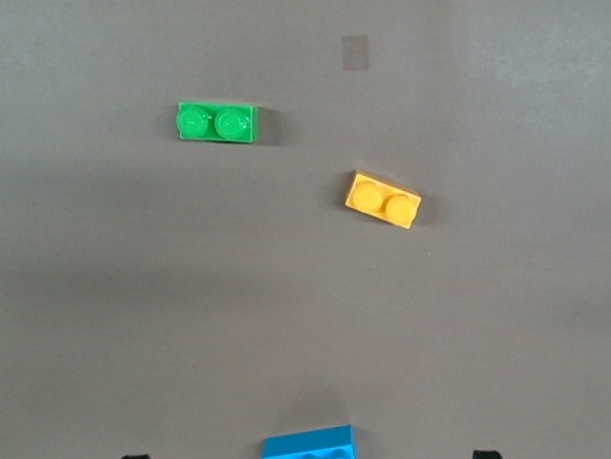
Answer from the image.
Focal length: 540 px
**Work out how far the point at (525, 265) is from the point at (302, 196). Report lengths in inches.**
9.2 in

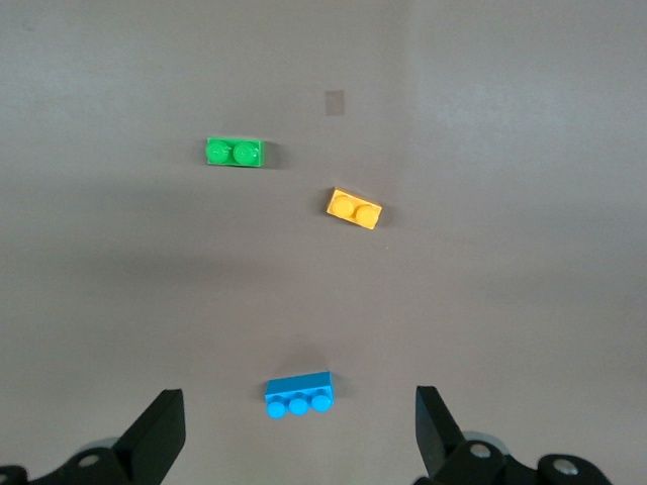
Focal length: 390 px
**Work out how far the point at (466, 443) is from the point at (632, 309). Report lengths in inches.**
24.3 in

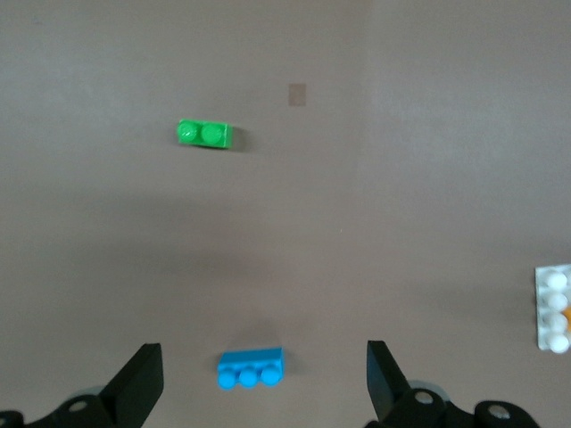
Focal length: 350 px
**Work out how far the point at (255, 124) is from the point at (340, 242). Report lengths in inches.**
8.2 in

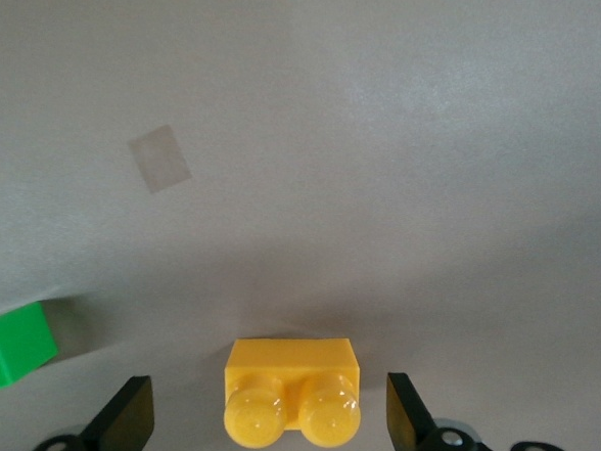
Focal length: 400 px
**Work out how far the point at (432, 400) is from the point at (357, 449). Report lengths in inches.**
2.0 in

